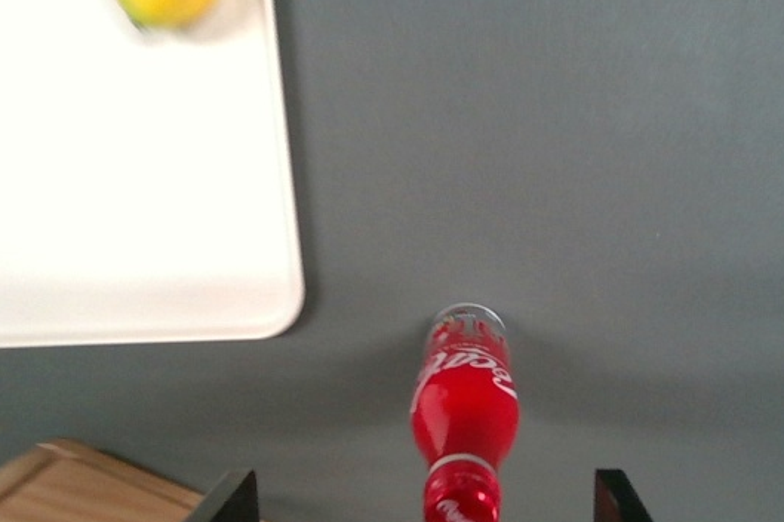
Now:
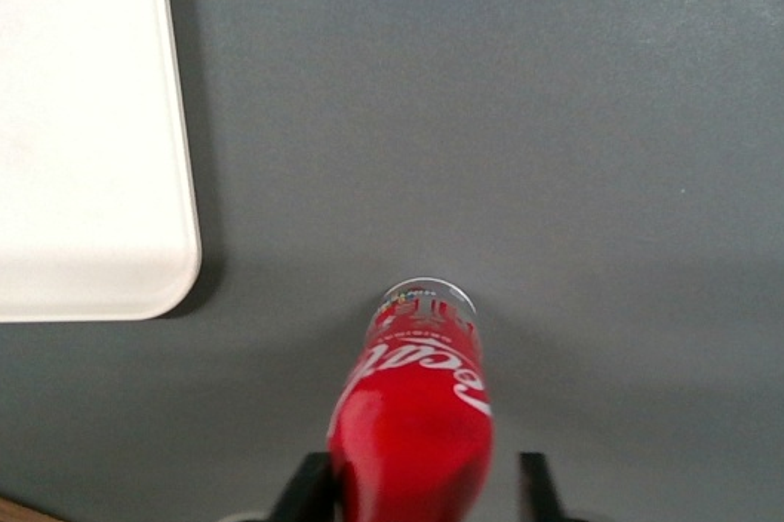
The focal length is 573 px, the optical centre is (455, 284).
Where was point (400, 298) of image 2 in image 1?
[450, 319]
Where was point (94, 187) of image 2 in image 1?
[226, 242]
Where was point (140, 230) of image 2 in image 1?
[258, 272]
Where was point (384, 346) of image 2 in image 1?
[444, 353]
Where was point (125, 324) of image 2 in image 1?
[245, 340]
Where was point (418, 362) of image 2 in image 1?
[469, 363]
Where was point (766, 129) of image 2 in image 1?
[721, 187]
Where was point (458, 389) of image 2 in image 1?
[495, 380]
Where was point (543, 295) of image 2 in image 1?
[555, 315]
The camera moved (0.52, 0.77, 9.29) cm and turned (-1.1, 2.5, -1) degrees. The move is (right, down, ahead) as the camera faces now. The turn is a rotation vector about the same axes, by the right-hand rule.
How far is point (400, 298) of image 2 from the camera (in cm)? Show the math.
Match in image 1: (450, 319)
Lens distortion: small
Without the rotation = (450, 319) rotated by (1.1, -2.5, 1) degrees = (424, 308)
Disparity in x = 424 - 400 = 24 px
Pixels from centre = 424 - 455 = -31 px
Depth = (focal length * move right - pixels from centre * move ahead) / disparity = (573 * 0.52 - (-31) * 9.29) / 24 = (297.96 - (-287.99)) / 24 = 585.95 / 24 = 24.4 cm
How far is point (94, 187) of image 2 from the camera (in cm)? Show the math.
Match in image 1: (226, 242)
Lens distortion: small
Without the rotation = (226, 242) rotated by (1.1, -2.5, 1) degrees = (197, 226)
Disparity in x = 197 - 94 = 103 px
Pixels from centre = 197 - 455 = -258 px
Depth = (focal length * move right - pixels from centre * move ahead) / disparity = (573 * 0.52 - (-258) * 9.29) / 103 = (297.96 - (-2396.82)) / 103 = 2694.78 / 103 = 26.2 cm
